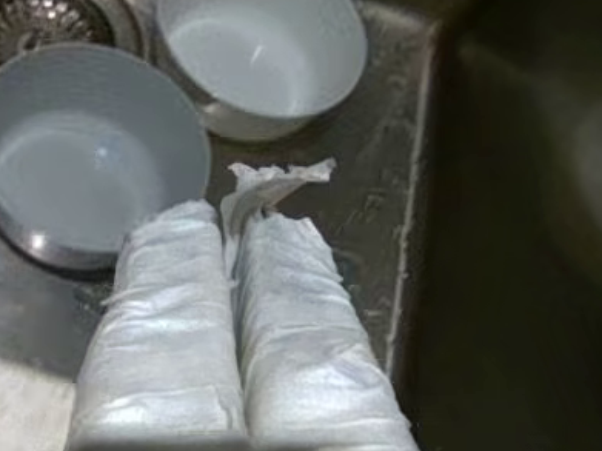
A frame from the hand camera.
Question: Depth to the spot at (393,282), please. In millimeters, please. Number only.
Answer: 549

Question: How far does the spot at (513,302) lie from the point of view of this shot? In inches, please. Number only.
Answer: 17.9

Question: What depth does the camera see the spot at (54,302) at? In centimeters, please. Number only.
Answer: 47.4

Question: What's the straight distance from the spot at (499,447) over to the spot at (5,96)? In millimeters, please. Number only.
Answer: 289

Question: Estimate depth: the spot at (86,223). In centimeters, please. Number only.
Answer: 50.4

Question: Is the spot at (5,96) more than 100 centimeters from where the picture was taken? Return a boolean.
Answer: False

